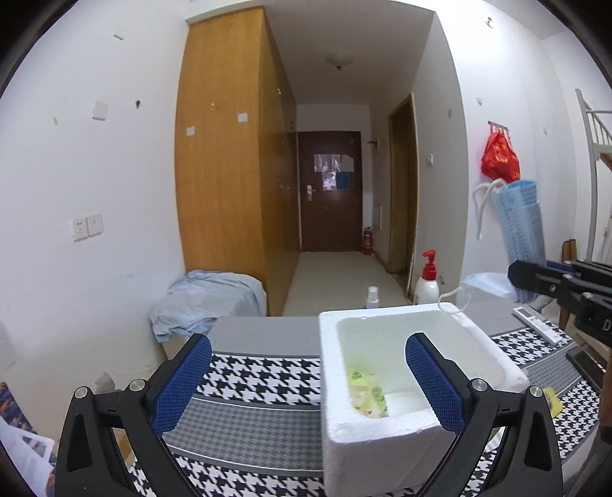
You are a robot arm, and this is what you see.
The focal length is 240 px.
<question>Which is closest to the camera between the bench at pixel [264, 337] and the green-printed soft packet at pixel [365, 393]?</question>
<answer>the green-printed soft packet</answer>
<question>Which is closest to the camera between the small spray bottle at pixel [372, 296] and the white foam box at pixel [402, 432]?</question>
<answer>the white foam box</answer>
<question>Which is closest to the camera between the spot at [333, 131] and the red-topped pump bottle at pixel [428, 278]?</question>
<answer>the red-topped pump bottle at pixel [428, 278]</answer>
<question>Which is closest to the camera between the spot at [253, 302] and the spot at [467, 427]?</question>
<answer>the spot at [467, 427]</answer>
<question>Which is closest to the camera between the spot at [409, 205] and the spot at [378, 209]?</question>
<answer>the spot at [409, 205]</answer>
<question>Which is closest to the camera between the spot at [161, 121] and the spot at [334, 463]?</question>
<answer>the spot at [334, 463]</answer>
<question>Q: distance between the red-topped pump bottle at pixel [428, 278] and the spot at [161, 121]? A rough figure will do. Say it as you would aloud.</question>
<answer>one hundred fifty-six centimetres</answer>
